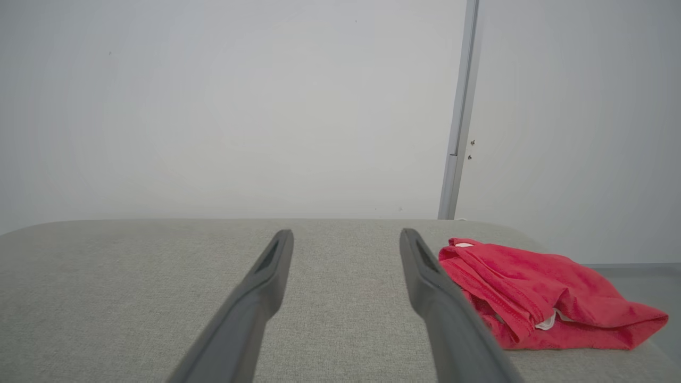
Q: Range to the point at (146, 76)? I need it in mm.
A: 579 millimeters
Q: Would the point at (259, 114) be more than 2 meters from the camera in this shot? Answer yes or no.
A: No
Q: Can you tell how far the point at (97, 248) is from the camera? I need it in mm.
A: 427 millimeters
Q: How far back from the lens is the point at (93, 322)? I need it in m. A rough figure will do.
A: 0.27 meters
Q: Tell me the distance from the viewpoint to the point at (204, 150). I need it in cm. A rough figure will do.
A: 65 centimeters
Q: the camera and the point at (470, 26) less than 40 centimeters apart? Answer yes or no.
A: No
